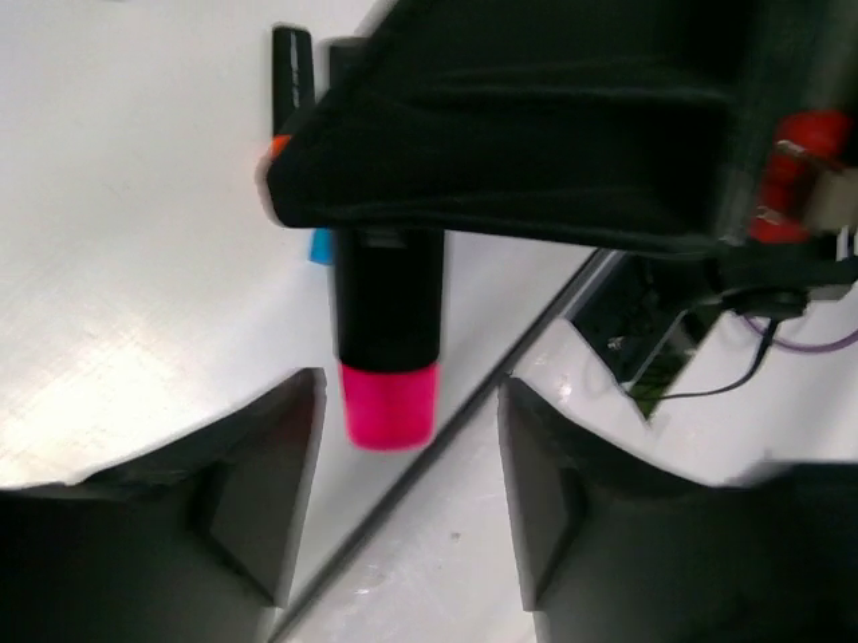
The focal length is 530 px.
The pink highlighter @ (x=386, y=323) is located 2.9 cm from the end effector's fingertips.
